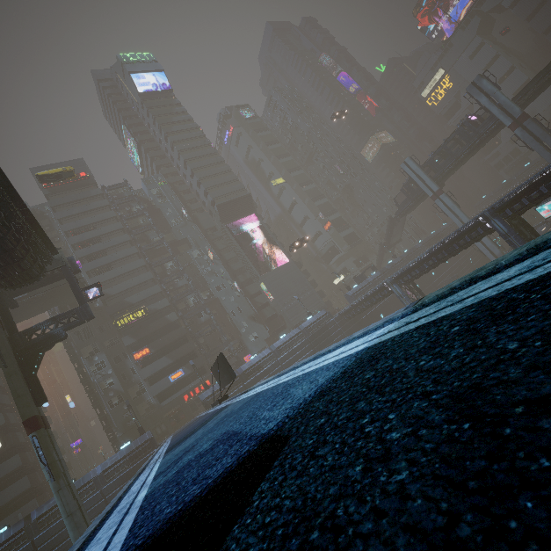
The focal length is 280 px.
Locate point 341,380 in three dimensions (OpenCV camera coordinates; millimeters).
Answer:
(586, 939, 2507)

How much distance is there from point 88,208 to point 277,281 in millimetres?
38906

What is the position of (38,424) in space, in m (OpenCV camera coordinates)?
(-17.28, 10.87, 20.28)

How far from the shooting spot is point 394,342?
8.31 ft

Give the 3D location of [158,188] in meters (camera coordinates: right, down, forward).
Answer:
(-26.43, -19.68, 63.40)

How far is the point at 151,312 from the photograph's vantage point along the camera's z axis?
47.7 m

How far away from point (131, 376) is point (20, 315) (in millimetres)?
17881

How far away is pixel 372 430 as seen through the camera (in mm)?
1275

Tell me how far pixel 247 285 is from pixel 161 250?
1924 cm

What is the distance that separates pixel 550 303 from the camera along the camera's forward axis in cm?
126

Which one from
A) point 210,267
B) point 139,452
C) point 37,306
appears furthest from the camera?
point 210,267

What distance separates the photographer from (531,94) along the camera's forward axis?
1463 inches

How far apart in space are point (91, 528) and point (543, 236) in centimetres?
684

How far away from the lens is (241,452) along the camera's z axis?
2539mm

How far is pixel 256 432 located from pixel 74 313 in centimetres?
2883

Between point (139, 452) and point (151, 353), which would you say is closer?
point (139, 452)

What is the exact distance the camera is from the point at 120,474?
2988 cm

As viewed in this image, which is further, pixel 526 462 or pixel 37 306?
pixel 37 306

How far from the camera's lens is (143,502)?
352 cm

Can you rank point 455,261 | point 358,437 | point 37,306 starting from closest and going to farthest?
point 358,437 → point 37,306 → point 455,261

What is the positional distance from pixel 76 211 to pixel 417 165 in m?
62.9

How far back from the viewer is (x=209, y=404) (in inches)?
1412

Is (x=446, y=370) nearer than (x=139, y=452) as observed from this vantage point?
Yes
